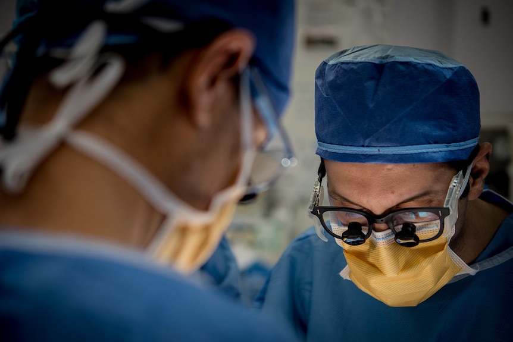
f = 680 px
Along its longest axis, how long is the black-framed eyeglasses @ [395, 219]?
~145 millimetres
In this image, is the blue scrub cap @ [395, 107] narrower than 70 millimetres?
no
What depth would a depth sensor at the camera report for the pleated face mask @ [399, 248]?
~696 millimetres
